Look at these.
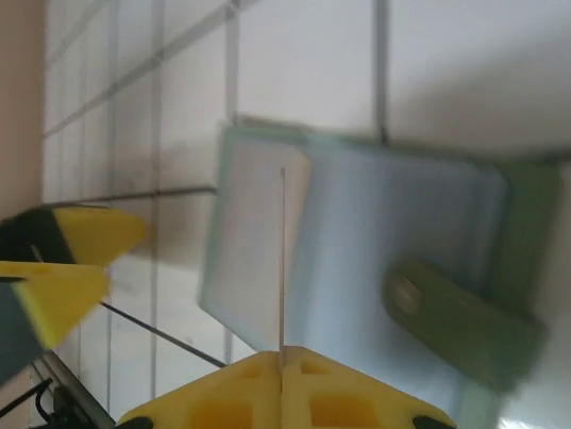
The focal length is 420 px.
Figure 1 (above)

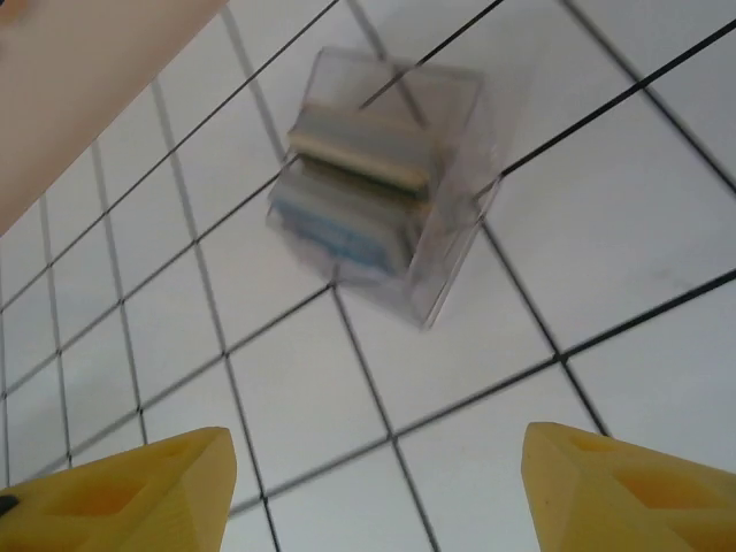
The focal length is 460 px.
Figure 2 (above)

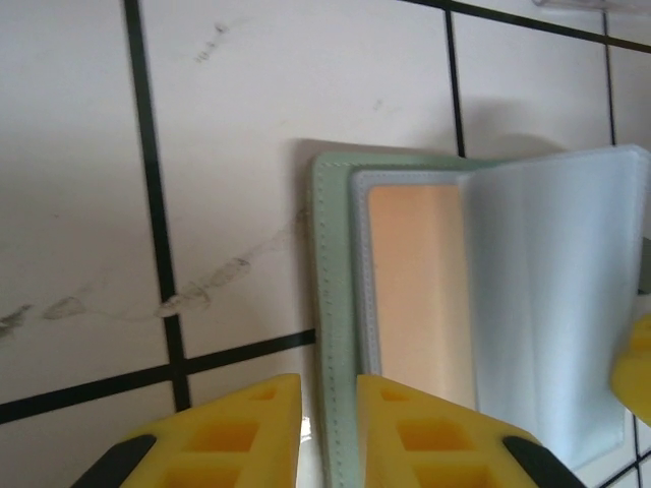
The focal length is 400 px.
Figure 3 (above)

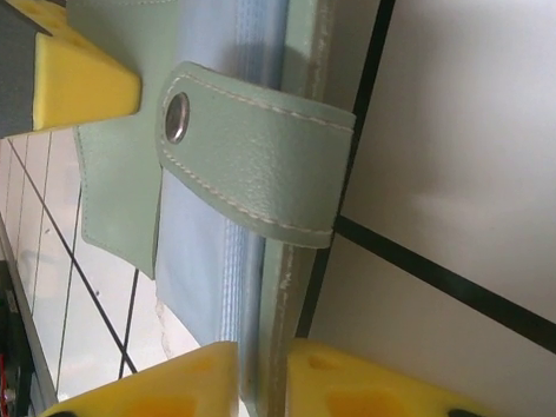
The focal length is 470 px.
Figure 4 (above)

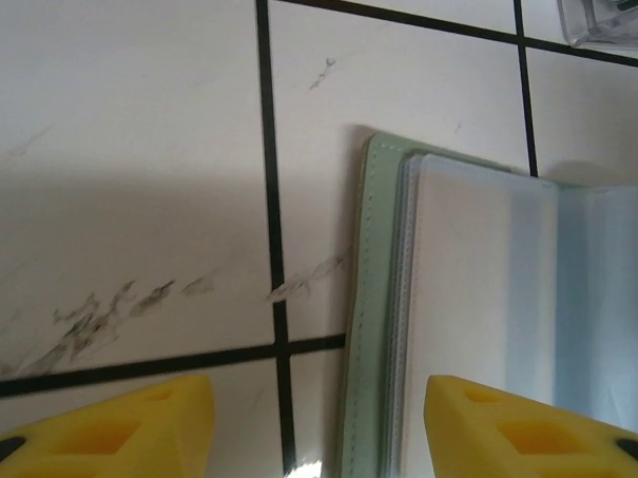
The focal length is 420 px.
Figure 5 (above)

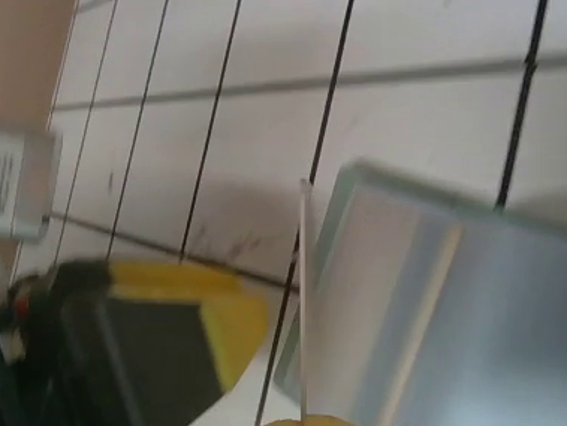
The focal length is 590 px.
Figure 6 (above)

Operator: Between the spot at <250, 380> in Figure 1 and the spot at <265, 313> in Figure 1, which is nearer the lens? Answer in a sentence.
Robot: Between the spot at <265, 313> in Figure 1 and the spot at <250, 380> in Figure 1, the lens is nearest to the spot at <250, 380> in Figure 1.
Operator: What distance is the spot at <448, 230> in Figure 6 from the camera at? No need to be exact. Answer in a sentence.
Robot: The range from the camera to the spot at <448, 230> in Figure 6 is 216 mm.
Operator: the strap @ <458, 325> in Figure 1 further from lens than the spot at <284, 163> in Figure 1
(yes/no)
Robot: No.
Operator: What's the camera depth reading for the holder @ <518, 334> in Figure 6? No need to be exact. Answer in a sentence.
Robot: Along the camera's viewing axis, the holder @ <518, 334> in Figure 6 is 184 mm out.
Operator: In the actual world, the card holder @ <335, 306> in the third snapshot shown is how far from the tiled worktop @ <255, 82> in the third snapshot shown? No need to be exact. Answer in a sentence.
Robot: The estimated distance from the tiled worktop @ <255, 82> in the third snapshot shown to the card holder @ <335, 306> in the third snapshot shown is 62 mm.
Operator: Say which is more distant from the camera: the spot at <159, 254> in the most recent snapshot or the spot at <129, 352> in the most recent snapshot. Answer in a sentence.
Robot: Of the spot at <159, 254> in the most recent snapshot and the spot at <129, 352> in the most recent snapshot, the one with the larger depth is the spot at <159, 254> in the most recent snapshot.
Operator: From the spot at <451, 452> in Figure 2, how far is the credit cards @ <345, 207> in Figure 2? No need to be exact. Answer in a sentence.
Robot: The distance of the spot at <451, 452> in Figure 2 from the credit cards @ <345, 207> in Figure 2 is about 136 mm.
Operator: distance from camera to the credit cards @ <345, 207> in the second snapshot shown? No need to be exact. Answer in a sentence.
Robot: The camera is separated from the credit cards @ <345, 207> in the second snapshot shown by 215 mm.
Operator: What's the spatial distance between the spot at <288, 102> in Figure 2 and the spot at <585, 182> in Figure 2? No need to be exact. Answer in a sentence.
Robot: Measured point to point, the spot at <288, 102> in Figure 2 and the spot at <585, 182> in Figure 2 are 223 mm apart.
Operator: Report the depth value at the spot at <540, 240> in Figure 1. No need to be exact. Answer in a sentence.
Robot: Along the camera's viewing axis, the spot at <540, 240> in Figure 1 is 115 mm out.
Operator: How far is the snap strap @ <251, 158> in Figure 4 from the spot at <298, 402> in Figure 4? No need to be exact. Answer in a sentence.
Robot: The vector from the snap strap @ <251, 158> in Figure 4 to the spot at <298, 402> in Figure 4 has a length of 38 mm.
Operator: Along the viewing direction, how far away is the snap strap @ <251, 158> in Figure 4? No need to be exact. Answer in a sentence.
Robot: The snap strap @ <251, 158> in Figure 4 lies at roughly 72 mm from the camera.
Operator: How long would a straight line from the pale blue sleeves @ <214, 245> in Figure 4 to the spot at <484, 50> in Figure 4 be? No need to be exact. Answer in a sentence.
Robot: Measured in 3D, the distance from the pale blue sleeves @ <214, 245> in Figure 4 to the spot at <484, 50> in Figure 4 is 66 mm.
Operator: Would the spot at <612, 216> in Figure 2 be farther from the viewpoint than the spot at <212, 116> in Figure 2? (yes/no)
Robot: No.
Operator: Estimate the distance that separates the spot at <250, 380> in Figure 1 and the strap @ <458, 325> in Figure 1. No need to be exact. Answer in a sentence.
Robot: The strap @ <458, 325> in Figure 1 lies at a distance from the spot at <250, 380> in Figure 1 of about 72 mm.
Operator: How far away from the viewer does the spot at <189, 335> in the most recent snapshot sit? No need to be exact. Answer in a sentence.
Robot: From the lens, the spot at <189, 335> in the most recent snapshot is about 211 mm away.
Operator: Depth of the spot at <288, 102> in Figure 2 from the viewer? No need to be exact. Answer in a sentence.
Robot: In camera coordinates, the spot at <288, 102> in Figure 2 has a depth of 343 mm.
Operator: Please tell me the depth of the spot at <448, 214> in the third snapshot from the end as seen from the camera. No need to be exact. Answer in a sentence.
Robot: From the lens, the spot at <448, 214> in the third snapshot from the end is about 80 mm away.
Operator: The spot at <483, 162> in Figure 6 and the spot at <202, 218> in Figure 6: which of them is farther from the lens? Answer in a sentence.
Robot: Of the spot at <483, 162> in Figure 6 and the spot at <202, 218> in Figure 6, the one with the larger depth is the spot at <202, 218> in Figure 6.
